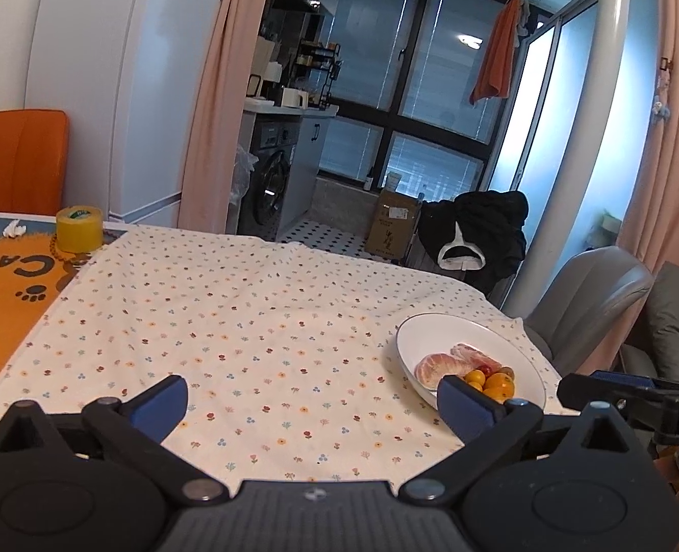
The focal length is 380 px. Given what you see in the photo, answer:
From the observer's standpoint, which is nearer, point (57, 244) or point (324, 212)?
point (57, 244)

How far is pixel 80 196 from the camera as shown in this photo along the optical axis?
3.088 feet

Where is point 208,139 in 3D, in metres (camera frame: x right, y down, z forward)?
(-0.454, -0.485, 1.223)

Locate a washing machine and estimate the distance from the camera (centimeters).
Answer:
(272, 177), 202.6 centimeters

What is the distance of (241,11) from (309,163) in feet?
5.21

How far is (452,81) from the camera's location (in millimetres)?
2563

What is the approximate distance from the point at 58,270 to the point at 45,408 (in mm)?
261

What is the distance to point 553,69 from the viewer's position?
164.7cm

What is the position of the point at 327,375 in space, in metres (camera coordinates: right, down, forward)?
(-0.013, 0.108, 0.407)

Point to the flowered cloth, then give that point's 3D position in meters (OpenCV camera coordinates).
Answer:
(242, 315), at (-0.120, 0.048, 0.459)

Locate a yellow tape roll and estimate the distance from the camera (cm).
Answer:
[79, 228], 46.9 cm

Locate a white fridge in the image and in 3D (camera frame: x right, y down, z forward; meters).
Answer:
(124, 90), at (-0.567, -0.508, 0.816)

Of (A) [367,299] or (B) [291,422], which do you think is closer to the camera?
(B) [291,422]

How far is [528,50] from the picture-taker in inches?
82.33

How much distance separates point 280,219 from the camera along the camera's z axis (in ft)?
7.94

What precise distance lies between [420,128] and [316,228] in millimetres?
1135

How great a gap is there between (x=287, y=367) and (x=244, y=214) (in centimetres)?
155.2

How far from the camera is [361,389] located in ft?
1.32

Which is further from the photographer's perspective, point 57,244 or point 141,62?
point 141,62

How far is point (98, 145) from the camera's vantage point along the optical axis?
883 mm

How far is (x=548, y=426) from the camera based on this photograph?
0.265 feet
